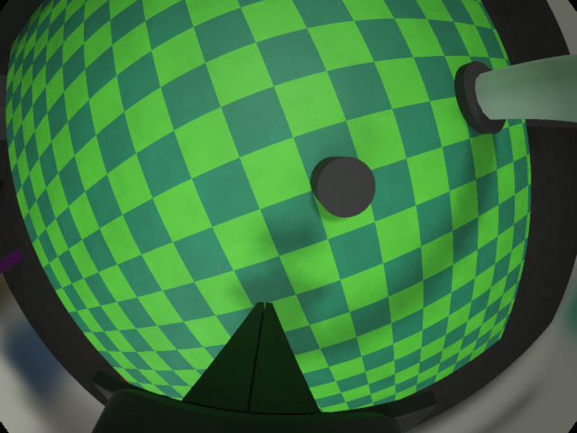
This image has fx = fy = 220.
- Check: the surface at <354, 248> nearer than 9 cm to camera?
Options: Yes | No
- No
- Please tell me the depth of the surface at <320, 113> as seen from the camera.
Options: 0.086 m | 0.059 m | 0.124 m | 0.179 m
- 0.179 m
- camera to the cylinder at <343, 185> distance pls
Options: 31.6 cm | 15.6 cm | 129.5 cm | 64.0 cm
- 15.6 cm
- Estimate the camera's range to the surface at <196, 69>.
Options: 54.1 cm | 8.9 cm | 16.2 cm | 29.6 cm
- 16.2 cm
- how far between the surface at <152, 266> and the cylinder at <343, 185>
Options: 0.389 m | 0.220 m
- 0.220 m
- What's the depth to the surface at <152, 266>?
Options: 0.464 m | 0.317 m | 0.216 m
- 0.216 m
